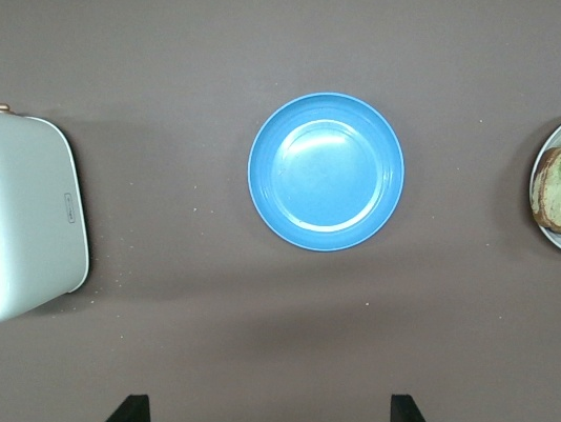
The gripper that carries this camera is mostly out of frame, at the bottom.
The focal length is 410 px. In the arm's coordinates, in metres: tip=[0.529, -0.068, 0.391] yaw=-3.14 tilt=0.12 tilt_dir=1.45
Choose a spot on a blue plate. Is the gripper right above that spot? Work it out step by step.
Blue plate: at (326, 167)
Where the gripper would land: (293, 236)
Error right in the image ≈ 0.044 m
Error up in the image ≈ 0.088 m
Image right, in the arm's axes = (cos(yaw), sin(yaw)) = (cos(-3.14), sin(-3.14)) = (-1.000, -0.002)
Image up, in the arm's axes = (-sin(yaw), cos(yaw)) = (0.002, -1.000)
Move = error right × image right + error up × image up = 0.044 × (-1.000, -0.002) + 0.088 × (0.002, -1.000) = (-0.044, -0.088) m
Goal = tip + move = (0.529, -0.068) + (-0.044, -0.088) = (0.485, -0.156) m
Distance to move = √((-0.044)² + (-0.088)²) = 0.098 m
Lined up (within 0.02 m)? 0.098 ≥ 0.02, so no
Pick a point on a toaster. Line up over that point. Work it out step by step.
Toaster: at (22, 228)
Where the gripper would land: (293, 236)
Error right in the image ≈ -0.277 m
Error up in the image ≈ 0.034 m
Image right, in the arm's axes = (cos(yaw), sin(yaw)) = (cos(-3.14), sin(-3.14)) = (-1.000, -0.002)
Image up, in the arm's axes = (-sin(yaw), cos(yaw)) = (0.002, -1.000)
Move = error right × image right + error up × image up = -0.277 × (-1.000, -0.002) + 0.034 × (0.002, -1.000) = (0.277, -0.033) m
Goal = tip + move = (0.529, -0.068) + (0.277, -0.033) = (0.806, -0.101) m
Distance to move = √(0.277² + (-0.033)²) = 0.279 m
Lined up to begin with (within 0.02 m)? 0.279 ≥ 0.02, so no
